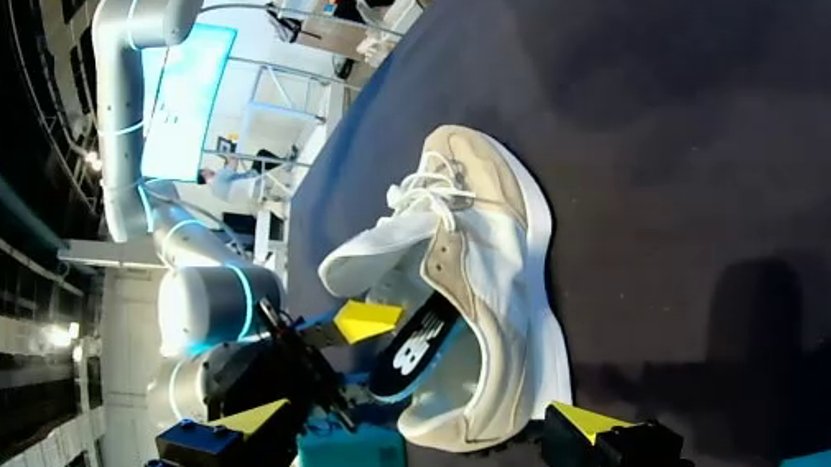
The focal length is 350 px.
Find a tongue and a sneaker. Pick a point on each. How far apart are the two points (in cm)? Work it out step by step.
Tongue: pixel (359, 263), depth ≈ 22.1 cm
Sneaker: pixel (464, 235), depth ≈ 23.0 cm
Difference in the image plane ≈ 7.1 cm
Depth difference = 23.0 - 22.1 = 0.9 cm
Total distance = √(difference in the image plane² + depth difference²) = √(7.1² + 0.9²) = 7.2 cm
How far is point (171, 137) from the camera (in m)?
1.540
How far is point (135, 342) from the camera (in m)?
5.042
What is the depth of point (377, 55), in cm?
218.8
